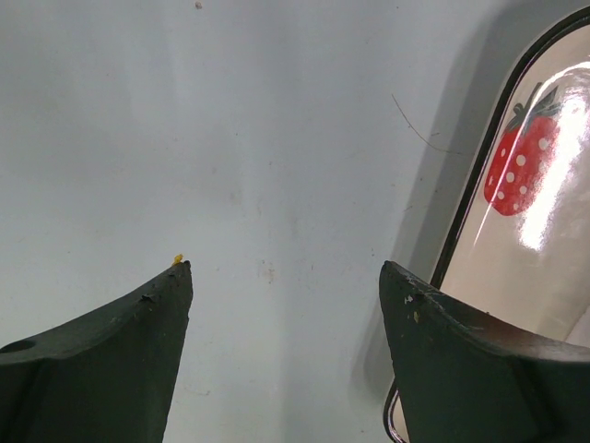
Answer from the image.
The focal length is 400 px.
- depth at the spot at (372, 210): 206 millimeters.
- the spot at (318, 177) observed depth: 195 millimeters.
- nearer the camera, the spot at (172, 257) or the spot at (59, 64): The spot at (59, 64).
